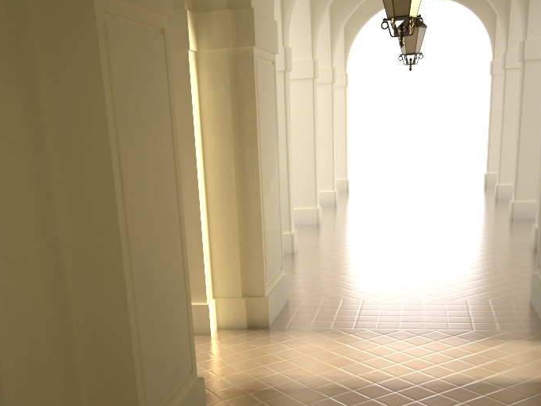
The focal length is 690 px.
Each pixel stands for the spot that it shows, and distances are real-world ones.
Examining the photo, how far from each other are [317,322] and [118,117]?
212 inches

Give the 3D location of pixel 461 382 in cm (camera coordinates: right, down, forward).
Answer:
(199, 185, 710)

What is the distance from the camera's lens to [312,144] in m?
18.1

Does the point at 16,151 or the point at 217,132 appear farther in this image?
the point at 217,132

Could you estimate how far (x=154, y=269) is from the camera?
5420 millimetres

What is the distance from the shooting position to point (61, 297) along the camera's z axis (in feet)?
15.8

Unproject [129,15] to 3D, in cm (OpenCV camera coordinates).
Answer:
(-101, -130, 520)

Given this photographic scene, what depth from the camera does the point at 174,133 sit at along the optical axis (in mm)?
6044

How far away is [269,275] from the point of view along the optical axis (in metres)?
9.70

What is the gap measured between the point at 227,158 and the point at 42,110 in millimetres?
4473

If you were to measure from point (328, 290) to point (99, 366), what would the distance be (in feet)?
22.0

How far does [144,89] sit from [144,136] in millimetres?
344

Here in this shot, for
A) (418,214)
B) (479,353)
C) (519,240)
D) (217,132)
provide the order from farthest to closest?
(418,214) → (519,240) → (217,132) → (479,353)

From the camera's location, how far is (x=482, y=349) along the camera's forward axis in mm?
8100

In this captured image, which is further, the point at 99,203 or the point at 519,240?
the point at 519,240

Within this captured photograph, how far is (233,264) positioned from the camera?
9.31 metres

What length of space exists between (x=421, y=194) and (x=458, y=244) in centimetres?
900

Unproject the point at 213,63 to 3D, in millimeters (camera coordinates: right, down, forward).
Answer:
(-714, -1680, 9036)

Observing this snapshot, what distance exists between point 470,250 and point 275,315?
568 cm

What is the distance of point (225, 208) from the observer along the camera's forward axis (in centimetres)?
923

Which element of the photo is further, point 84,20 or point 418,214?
point 418,214

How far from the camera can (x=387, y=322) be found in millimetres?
9349

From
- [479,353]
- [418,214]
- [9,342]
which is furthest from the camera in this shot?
[418,214]
